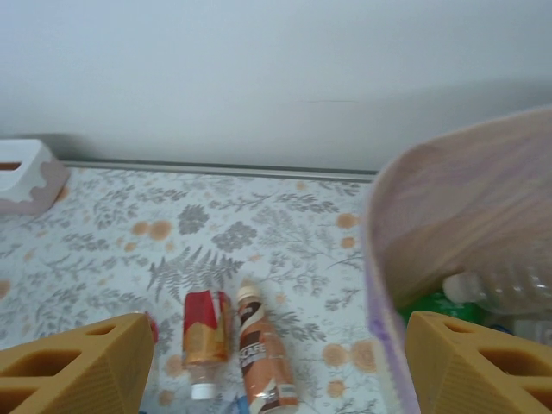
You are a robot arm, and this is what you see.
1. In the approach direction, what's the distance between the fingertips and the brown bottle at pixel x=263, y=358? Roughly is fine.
around 21 cm
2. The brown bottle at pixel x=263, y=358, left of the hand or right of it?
left
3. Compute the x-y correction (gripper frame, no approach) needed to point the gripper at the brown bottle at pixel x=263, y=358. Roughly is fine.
left 2 cm, then down 26 cm
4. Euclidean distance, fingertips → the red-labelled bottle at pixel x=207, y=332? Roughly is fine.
around 36 cm
